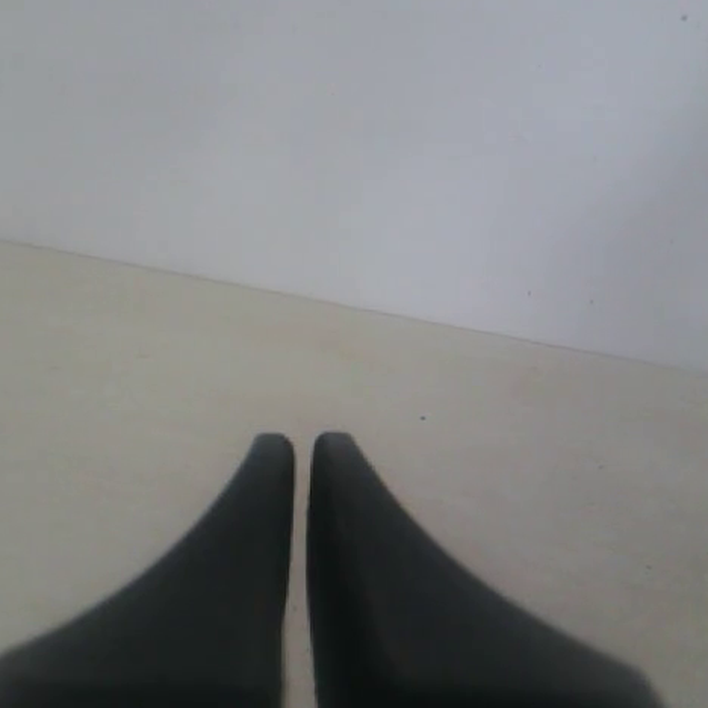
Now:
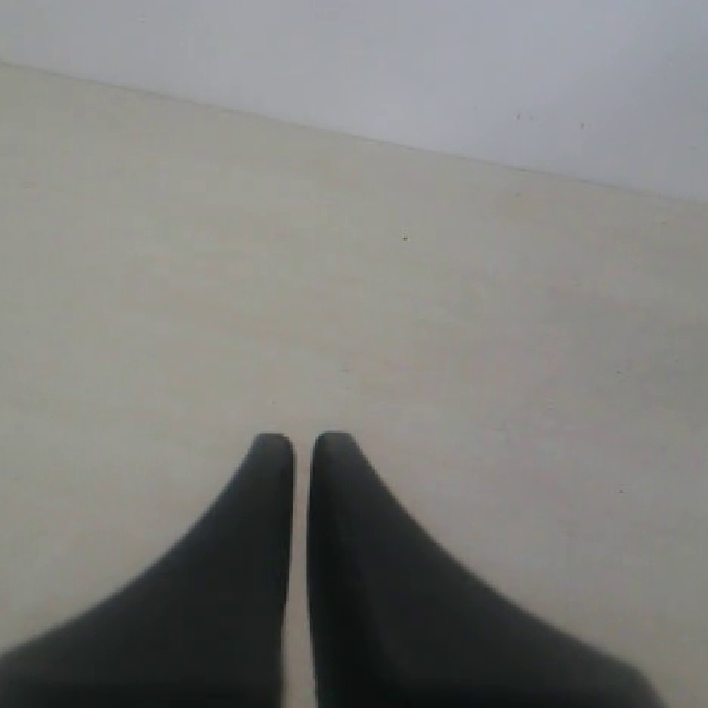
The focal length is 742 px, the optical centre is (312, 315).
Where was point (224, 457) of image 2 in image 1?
hidden
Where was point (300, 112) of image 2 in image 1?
[325, 294]
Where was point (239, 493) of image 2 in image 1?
on the gripper
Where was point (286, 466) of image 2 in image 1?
on the gripper
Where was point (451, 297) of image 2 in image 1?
[477, 489]
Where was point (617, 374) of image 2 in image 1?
[654, 578]
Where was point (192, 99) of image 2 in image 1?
[223, 282]
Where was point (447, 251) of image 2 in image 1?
[471, 438]
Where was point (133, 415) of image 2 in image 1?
hidden
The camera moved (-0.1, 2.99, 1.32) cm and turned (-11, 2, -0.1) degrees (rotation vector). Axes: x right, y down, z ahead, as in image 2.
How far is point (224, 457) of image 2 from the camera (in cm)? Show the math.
Match in image 1: hidden, so can't triangulate
Estimated depth ≈ 34.7 cm
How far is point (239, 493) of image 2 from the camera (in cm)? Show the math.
Match in image 1: it moves with the camera, so can't triangulate
Estimated depth ≈ 9.4 cm
